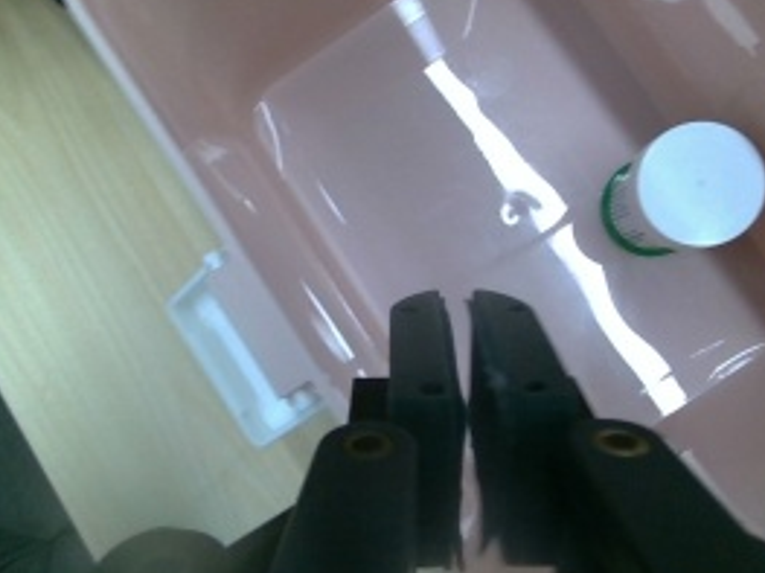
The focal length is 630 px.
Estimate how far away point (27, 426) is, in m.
0.28
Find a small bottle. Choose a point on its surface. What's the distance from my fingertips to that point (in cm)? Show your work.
Where the fingertips would meet: at (450, 341), depth ≈ 11.2 cm
Small bottle: at (685, 196), depth ≈ 19.8 cm
Ahead = object depth - fingertip depth = 19.8 - 11.2 = 8.6 cm
Right of the fingertips ≈ 8.1 cm
Down from the fingertips ≈ -4.1 cm
Distance = √(ahead² + right² + down²) = √(8.6² + 8.1² + (-4.1)²) = 12.5 cm
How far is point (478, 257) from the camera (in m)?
0.26
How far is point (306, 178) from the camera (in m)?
0.27
